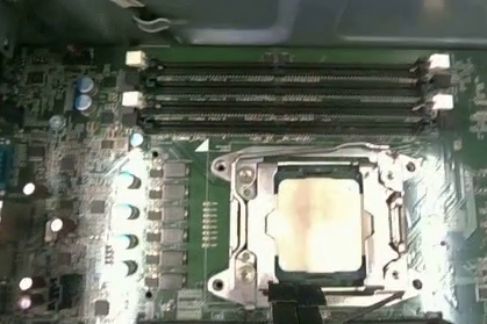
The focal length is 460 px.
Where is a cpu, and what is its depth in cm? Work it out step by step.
Location: (319, 222)
Endpoints: (316, 165), (316, 280)
Span in pixels = 280 - 165 = 115 px
True span ≈ 5.4 cm
Depth = focal length * true span / span in pixels = 460 * 5.4 / 115 = 21.6 cm
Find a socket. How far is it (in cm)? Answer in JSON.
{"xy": [246, 215], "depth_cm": 22.1}
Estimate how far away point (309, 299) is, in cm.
15.2
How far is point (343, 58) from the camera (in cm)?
24.3
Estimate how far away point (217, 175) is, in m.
0.229
